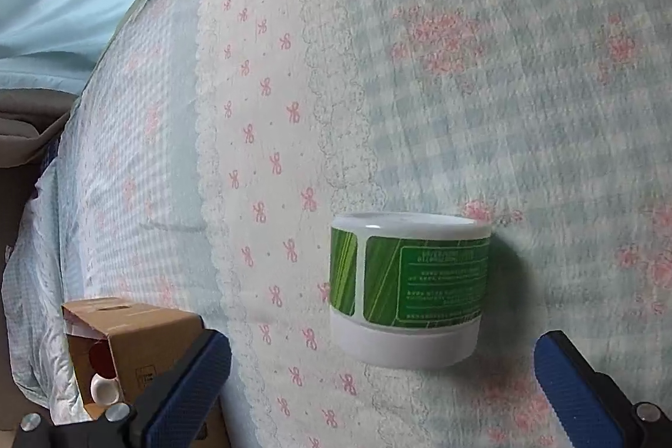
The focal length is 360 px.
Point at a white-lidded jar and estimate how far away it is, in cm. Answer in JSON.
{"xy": [407, 274], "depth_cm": 12.5}
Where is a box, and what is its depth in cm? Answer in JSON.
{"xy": [149, 338], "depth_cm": 26.5}
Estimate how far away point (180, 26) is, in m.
0.34
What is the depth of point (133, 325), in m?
0.26
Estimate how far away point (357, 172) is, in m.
0.21
